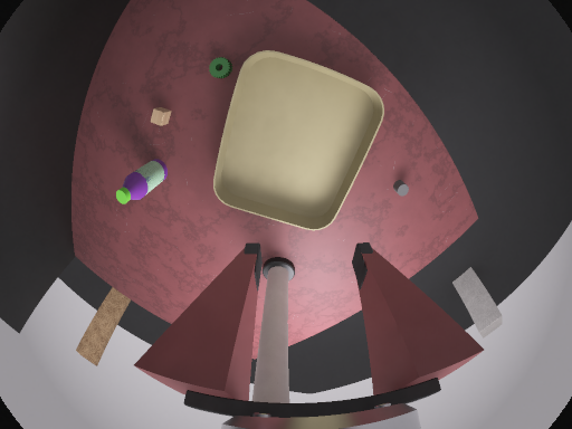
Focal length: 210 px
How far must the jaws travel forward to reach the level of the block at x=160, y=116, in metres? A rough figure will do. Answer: approximately 0.31 metres
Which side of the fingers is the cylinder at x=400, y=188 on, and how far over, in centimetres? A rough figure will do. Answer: 23 centimetres to the right
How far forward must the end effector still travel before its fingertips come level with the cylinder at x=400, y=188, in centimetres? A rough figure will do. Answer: approximately 30 centimetres
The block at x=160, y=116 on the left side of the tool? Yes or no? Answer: yes
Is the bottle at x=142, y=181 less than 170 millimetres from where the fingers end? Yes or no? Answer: no
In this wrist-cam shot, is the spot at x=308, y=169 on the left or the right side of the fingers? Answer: right
